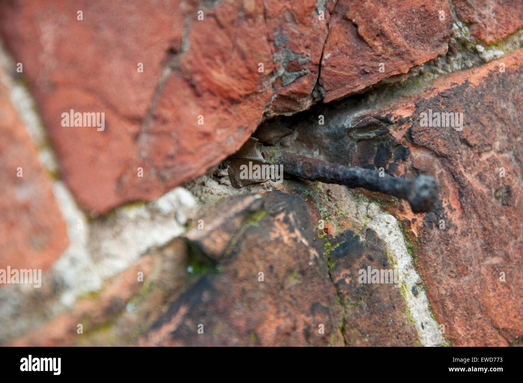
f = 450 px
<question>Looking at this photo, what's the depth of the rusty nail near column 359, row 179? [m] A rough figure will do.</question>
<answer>around 0.14 meters</answer>
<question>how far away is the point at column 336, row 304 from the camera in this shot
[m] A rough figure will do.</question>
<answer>around 0.14 meters</answer>
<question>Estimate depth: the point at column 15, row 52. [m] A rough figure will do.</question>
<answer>around 0.10 meters</answer>
